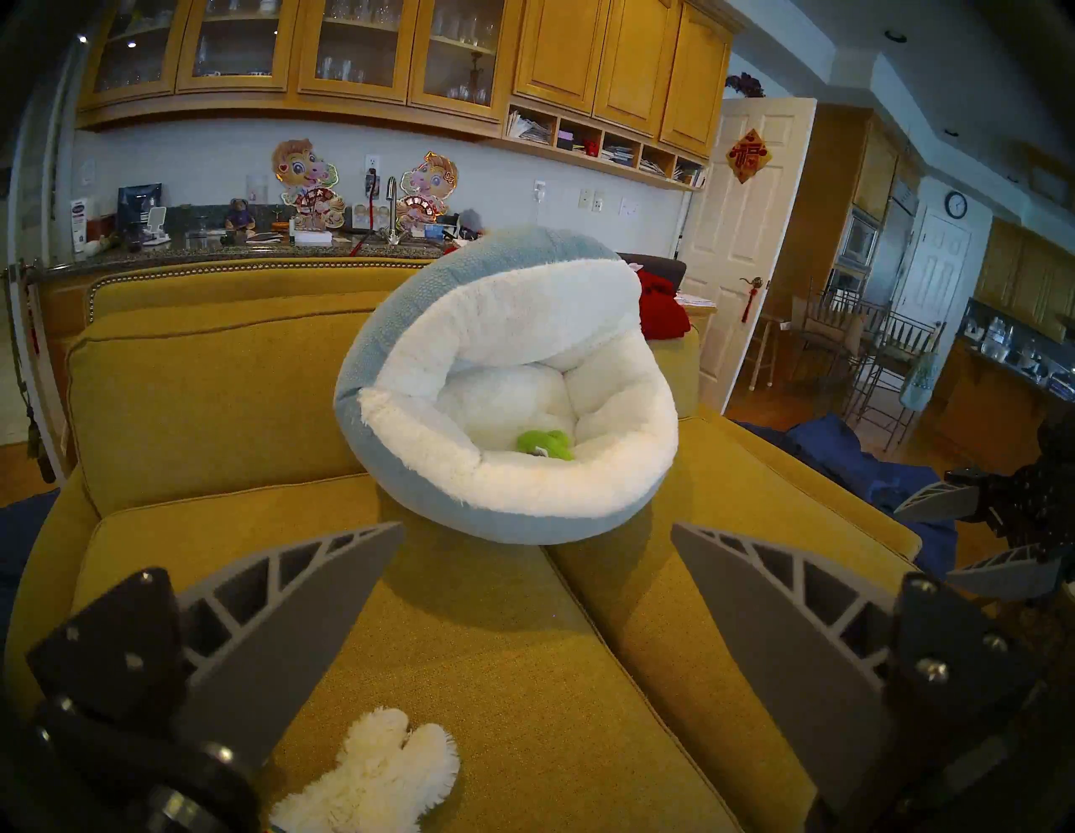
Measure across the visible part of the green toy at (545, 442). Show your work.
Actual size ≈ 7.2 cm
Edge pixels: (518, 438), (569, 446)
Size in the image = √((569 − 518)² + (446 − 438)²) = 52 px
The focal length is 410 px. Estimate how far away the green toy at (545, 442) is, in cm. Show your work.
Distance = focal length × actual size / size in the image = 410 × 7.2 / 52 = 56.8 cm
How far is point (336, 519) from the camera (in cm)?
48.8
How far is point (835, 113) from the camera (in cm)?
259.6
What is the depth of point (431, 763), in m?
0.256
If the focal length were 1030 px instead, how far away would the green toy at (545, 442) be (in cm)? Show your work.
Distance = focal length × actual size / size in the image = 1030 × 7.2 / 52 = 142.6 cm
